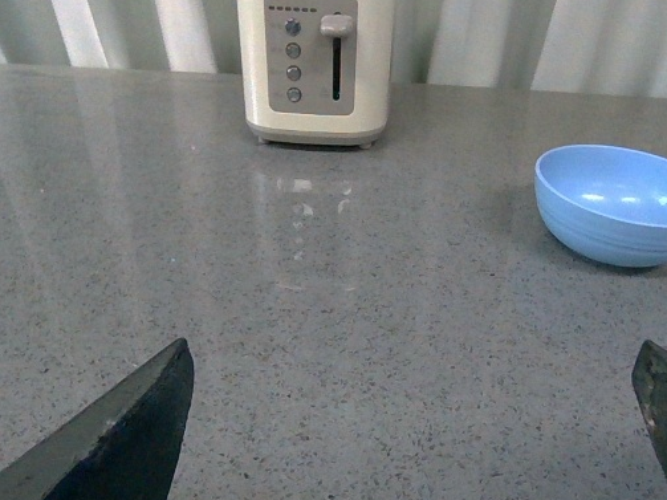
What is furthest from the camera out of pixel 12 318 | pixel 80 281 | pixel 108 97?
pixel 108 97

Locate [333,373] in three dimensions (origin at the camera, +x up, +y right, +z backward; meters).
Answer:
(-0.069, 0.000, -0.295)

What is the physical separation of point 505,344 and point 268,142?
0.357 m

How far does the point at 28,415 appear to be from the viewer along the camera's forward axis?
0.271m

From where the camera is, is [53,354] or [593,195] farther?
[593,195]

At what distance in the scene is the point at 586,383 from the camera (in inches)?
11.35

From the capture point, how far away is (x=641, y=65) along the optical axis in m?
0.756

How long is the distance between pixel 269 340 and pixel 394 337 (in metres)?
0.075

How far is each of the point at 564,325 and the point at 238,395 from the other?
20.5cm

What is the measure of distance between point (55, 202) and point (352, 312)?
28.9cm

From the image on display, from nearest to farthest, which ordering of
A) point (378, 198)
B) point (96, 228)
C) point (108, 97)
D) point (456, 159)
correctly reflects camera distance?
point (96, 228) → point (378, 198) → point (456, 159) → point (108, 97)

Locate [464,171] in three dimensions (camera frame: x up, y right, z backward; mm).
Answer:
(78, 131, -522)

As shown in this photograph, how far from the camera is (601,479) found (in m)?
0.239

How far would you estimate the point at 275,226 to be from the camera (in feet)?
1.410

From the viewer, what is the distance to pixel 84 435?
0.074m

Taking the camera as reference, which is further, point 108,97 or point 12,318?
point 108,97

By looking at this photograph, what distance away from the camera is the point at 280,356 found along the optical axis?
12.06 inches

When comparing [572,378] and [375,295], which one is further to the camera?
[375,295]

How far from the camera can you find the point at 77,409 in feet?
0.899

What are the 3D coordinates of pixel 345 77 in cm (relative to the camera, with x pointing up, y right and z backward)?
(16.4, 1.2, -50.2)

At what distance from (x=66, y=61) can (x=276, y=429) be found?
781 mm

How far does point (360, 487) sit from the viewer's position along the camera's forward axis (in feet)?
0.779

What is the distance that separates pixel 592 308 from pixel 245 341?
22.6 cm
